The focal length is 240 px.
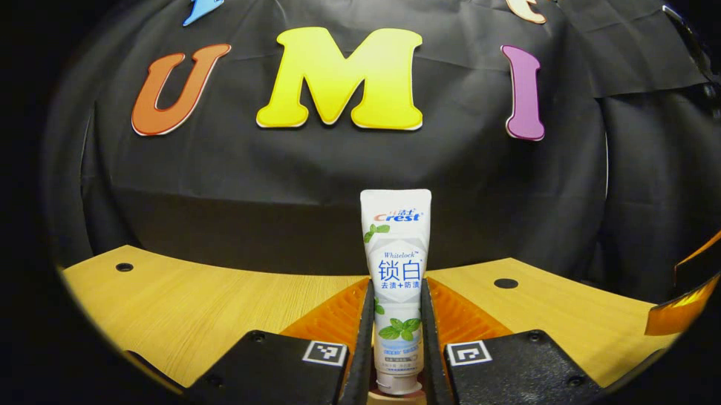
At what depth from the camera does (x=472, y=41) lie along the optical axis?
44.2cm

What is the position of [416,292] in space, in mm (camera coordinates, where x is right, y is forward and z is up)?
(30, 126, -60)

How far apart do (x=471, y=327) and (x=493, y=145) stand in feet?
1.638

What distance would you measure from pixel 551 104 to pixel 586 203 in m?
0.389

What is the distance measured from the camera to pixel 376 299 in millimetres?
129

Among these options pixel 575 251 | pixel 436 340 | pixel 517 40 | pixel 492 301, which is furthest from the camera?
pixel 575 251

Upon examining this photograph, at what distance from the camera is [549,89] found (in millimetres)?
447

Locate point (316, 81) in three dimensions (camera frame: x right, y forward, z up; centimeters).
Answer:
(-10.2, 43.1, 27.9)

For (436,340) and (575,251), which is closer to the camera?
(436,340)

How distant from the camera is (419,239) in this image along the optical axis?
12.5 cm

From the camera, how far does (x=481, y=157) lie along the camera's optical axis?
46.1 centimetres

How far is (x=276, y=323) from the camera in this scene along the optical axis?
27.2 centimetres

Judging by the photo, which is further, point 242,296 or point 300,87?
point 300,87

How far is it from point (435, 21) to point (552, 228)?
740mm

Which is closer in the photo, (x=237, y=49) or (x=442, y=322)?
(x=442, y=322)

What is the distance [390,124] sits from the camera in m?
0.446

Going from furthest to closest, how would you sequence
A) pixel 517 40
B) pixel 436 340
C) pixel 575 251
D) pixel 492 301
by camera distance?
pixel 575 251 → pixel 517 40 → pixel 492 301 → pixel 436 340

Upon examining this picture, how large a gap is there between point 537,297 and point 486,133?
40.7 cm

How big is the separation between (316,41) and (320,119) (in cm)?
23.4

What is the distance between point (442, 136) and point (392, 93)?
0.148 m

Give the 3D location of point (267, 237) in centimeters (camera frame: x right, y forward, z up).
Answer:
(-18.4, 43.8, -7.9)

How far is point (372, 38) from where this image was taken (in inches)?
16.82

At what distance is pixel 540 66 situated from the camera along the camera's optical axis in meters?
0.432
